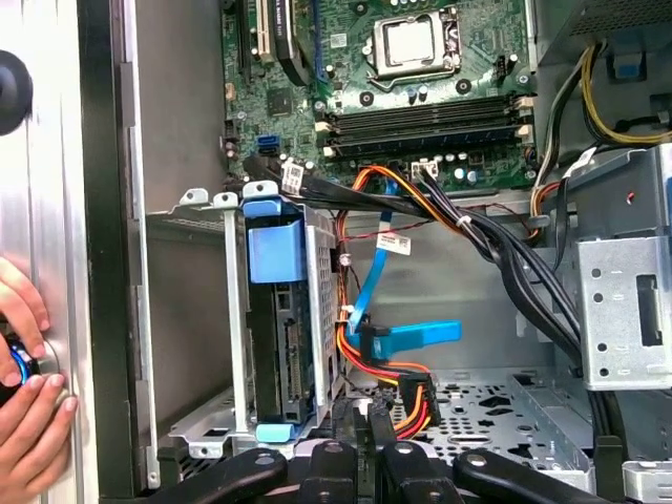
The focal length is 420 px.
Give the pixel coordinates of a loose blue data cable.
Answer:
[410, 338]

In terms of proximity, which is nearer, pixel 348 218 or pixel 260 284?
pixel 260 284

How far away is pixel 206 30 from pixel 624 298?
0.339m

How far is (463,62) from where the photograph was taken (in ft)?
1.045

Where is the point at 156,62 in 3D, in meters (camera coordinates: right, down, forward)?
(-0.112, -0.124, 0.261)

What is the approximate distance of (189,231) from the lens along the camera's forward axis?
27.8 cm

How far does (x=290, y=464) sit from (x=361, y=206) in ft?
0.620

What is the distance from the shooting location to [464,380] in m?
0.326

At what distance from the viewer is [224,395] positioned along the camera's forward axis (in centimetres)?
27.4

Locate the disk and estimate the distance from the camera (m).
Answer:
(286, 336), 0.200 m

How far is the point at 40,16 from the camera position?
0.407 meters

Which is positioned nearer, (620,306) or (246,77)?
(620,306)

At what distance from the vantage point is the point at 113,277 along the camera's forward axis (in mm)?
191

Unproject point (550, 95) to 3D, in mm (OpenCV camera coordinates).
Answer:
(166, -125, 316)

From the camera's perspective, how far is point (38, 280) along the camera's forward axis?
40.3 centimetres

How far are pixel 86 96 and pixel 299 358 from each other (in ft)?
0.530

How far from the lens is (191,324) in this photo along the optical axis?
0.917 feet

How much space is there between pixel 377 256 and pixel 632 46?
0.241 metres

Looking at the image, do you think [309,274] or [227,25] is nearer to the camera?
[309,274]
